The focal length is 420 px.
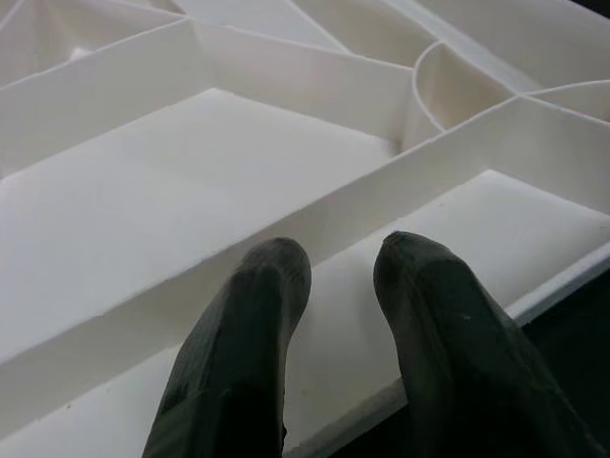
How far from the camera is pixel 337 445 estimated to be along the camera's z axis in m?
0.088

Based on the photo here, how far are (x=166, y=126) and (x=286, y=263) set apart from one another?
128 mm

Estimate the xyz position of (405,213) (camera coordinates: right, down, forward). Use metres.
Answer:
(0.034, -0.005, 0.141)

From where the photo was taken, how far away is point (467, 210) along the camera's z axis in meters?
0.141

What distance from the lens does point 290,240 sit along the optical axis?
0.098m

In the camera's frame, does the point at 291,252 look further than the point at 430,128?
No

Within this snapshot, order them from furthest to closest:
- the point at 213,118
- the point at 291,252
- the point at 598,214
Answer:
the point at 213,118
the point at 598,214
the point at 291,252

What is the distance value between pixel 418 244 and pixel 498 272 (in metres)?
0.053

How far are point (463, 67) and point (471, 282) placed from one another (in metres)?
0.115

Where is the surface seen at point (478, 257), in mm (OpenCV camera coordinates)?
(54, 9, 129)

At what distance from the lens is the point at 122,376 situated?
118 mm

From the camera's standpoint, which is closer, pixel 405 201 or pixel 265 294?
pixel 265 294

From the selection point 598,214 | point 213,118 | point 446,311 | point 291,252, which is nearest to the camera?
point 446,311

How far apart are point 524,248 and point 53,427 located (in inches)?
5.88

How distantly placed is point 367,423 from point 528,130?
0.111 meters

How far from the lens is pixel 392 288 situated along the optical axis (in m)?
0.084

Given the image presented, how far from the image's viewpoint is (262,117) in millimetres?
183

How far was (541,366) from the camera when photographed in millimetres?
58

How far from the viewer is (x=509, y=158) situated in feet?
0.483

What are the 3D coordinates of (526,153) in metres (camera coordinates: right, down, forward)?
(0.078, -0.026, 0.144)

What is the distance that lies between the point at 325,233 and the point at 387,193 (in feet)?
0.083

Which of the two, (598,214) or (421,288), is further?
(598,214)

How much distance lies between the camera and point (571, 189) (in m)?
0.139
